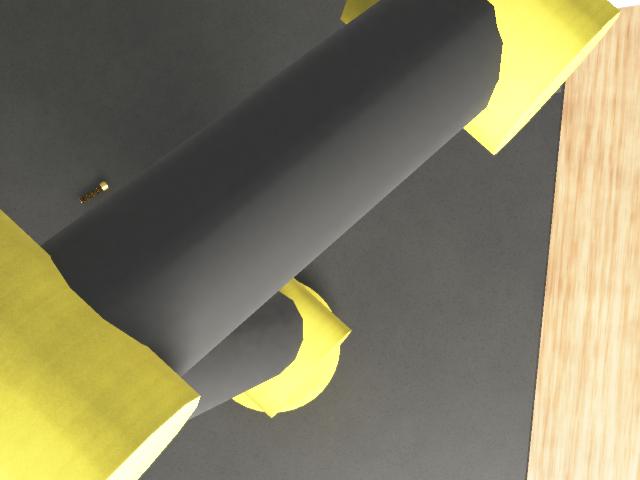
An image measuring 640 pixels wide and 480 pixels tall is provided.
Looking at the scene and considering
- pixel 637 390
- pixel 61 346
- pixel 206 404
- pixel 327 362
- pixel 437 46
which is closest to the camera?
pixel 61 346

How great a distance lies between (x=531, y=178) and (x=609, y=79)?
78.9 centimetres

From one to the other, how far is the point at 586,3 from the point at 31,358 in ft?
1.060

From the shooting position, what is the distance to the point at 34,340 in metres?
0.446

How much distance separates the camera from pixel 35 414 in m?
0.436

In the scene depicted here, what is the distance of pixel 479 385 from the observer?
1.266 m

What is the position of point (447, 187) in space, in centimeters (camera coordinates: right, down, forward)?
(11.6, -4.8, 129.0)

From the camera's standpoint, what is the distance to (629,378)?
197.0cm

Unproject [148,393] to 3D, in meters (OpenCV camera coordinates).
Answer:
(-0.055, 0.049, 0.455)

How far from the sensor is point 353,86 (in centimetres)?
57.4

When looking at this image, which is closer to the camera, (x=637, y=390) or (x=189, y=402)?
(x=189, y=402)

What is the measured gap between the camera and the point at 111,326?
472 millimetres

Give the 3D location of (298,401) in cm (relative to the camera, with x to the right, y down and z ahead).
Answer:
(-1.9, 14.0, 123.0)

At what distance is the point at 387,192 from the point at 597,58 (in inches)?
59.22

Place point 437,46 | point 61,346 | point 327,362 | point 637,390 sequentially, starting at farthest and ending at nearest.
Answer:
1. point 637,390
2. point 327,362
3. point 437,46
4. point 61,346

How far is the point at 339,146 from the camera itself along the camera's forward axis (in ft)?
1.826

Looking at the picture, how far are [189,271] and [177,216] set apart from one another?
0.021 metres

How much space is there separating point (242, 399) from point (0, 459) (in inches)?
31.47

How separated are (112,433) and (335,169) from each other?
0.522 feet

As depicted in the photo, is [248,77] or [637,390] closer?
[248,77]

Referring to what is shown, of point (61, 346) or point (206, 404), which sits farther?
point (206, 404)

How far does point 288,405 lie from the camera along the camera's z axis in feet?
4.035

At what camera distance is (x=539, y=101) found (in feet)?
2.178
